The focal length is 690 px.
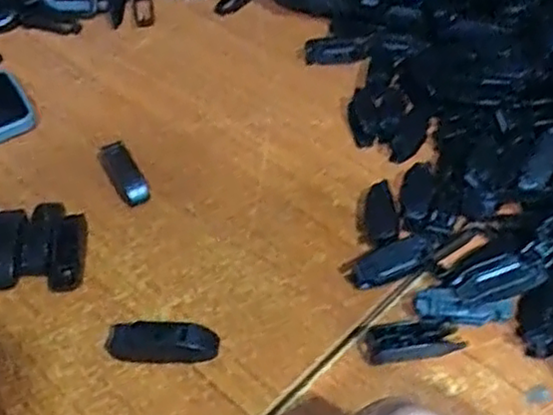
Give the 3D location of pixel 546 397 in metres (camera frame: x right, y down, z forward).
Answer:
(0.135, 0.095, 0.346)

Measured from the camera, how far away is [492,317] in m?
0.370

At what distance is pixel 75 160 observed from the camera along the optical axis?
1.567ft

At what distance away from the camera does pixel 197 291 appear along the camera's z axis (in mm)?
398

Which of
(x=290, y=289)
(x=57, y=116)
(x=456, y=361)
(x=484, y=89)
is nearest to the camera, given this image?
(x=456, y=361)

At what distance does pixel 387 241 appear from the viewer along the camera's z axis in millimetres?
408

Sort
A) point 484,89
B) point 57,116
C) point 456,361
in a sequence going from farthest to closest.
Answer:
point 57,116 → point 484,89 → point 456,361

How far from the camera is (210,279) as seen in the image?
1.325 ft

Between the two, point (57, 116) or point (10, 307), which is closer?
point (10, 307)

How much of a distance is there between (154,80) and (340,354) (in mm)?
283

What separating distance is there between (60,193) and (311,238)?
0.564 ft

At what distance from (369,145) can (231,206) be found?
10.8 centimetres

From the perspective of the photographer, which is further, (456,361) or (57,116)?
(57,116)

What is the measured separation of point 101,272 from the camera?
0.410m

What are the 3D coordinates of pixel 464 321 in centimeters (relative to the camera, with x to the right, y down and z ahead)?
(10.0, 6.1, 36.8)

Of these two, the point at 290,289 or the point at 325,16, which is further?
the point at 325,16

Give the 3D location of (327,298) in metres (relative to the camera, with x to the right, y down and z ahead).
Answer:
(0.029, 0.052, 0.391)

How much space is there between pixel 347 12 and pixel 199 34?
12.6 centimetres

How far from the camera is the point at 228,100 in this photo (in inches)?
20.41

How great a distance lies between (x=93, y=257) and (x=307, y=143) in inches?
6.63

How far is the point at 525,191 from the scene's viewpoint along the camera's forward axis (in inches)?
15.85

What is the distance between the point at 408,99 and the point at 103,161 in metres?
0.217

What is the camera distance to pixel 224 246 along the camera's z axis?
420 millimetres
